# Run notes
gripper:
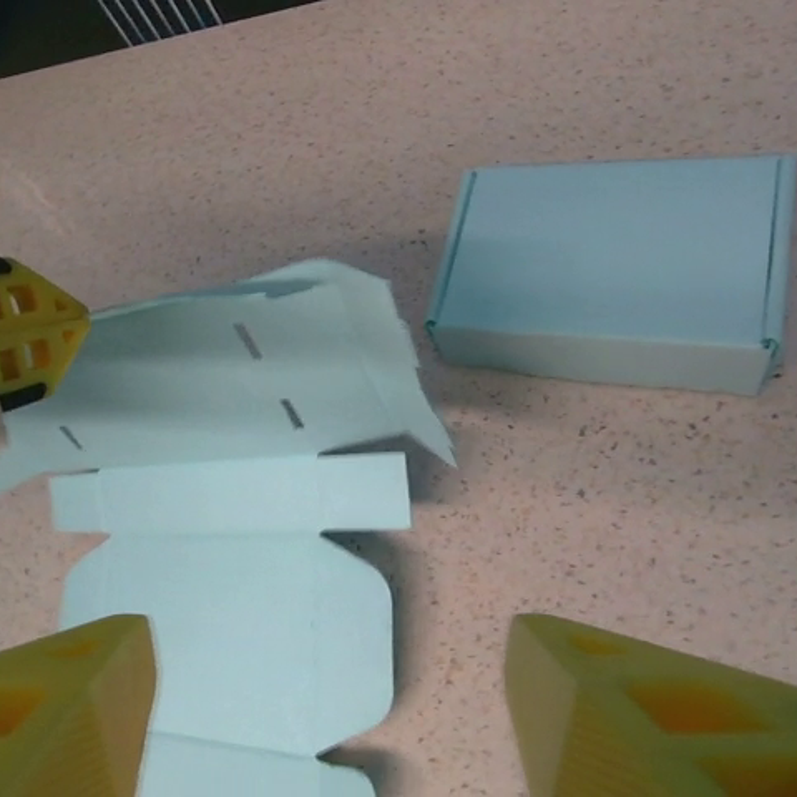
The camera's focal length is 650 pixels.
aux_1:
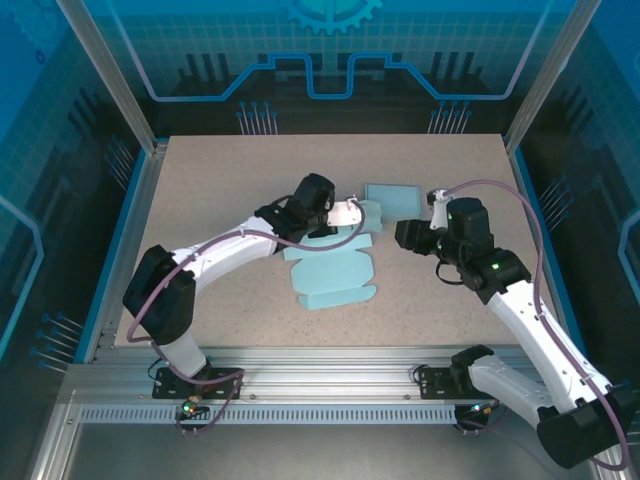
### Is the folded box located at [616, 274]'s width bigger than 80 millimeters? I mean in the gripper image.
Yep.

